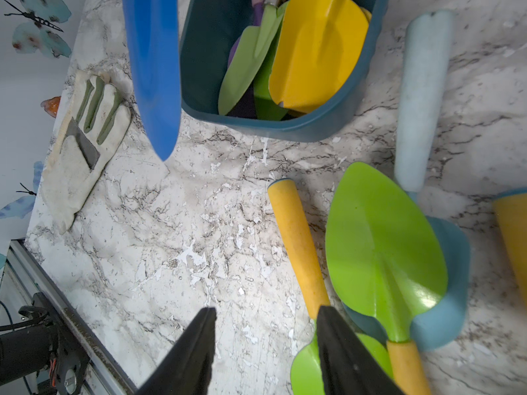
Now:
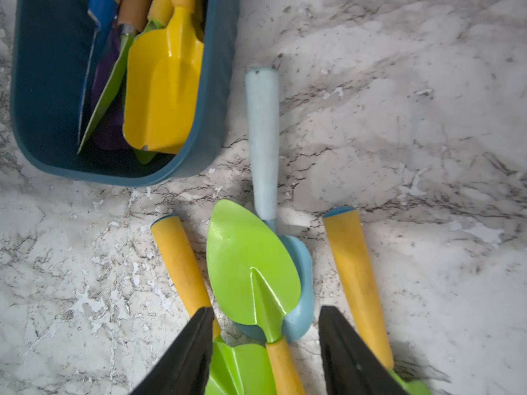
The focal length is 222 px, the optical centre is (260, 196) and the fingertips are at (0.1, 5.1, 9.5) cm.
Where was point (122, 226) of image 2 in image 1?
[233, 188]
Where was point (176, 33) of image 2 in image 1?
out of view
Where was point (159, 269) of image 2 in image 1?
[264, 235]
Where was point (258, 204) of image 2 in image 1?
[401, 174]
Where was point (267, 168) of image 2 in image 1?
[423, 130]
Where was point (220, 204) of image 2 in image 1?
[352, 168]
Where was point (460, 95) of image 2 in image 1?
out of view
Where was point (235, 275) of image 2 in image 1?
[357, 253]
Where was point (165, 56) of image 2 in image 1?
[313, 16]
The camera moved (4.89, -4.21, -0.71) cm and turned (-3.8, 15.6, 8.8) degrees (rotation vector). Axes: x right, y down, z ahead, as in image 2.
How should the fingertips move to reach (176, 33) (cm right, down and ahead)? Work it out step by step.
Same point in image 1: out of view, so can't triangulate
Depth by eye ≈ 16.8 cm
Right of the camera ≈ -6.3 cm
Down from the camera ≈ -11.5 cm
Offset = (right, down, depth) − fingertips = (-6.3, -11.5, 16.8) − (0.1, 5.1, 9.5) = (-6.4, -16.6, 7.3) cm
Between the fingers? no
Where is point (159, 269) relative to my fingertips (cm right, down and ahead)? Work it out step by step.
Same point in image 1: (264, 235)
Lens distortion: small
Without the rotation = (264, 235) rotated by (3.8, -15.6, -8.8) degrees = (208, 224)
Disparity in x = 208 − 159 = 49 px
Pixels from centre = 208 − 260 = -52 px
Depth = (focal length × move right − pixels from centre × move ahead) ÷ disparity = (222 × 4.89 − (-52) × (-0.71)) ÷ 49 = (1085.58 − 36.92) ÷ 49 = 1048.66 ÷ 49 = 21.4 cm
Right of the camera ≈ -9.7 cm
Down from the camera ≈ 6.6 cm
Offset = (right, down, depth) − fingertips = (-9.7, 6.6, 21.4) − (0.1, 5.1, 9.5) = (-9.8, 1.5, 11.9) cm
Between the fingers? no
